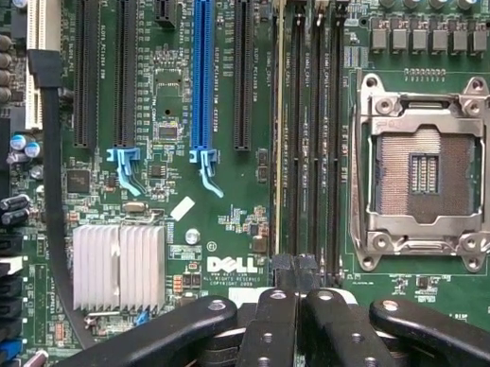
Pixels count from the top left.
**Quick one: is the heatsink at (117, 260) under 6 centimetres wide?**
yep

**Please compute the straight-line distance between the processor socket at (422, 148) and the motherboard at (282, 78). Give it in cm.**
8.1

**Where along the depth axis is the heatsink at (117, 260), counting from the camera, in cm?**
19.0

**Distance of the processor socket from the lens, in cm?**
19.3

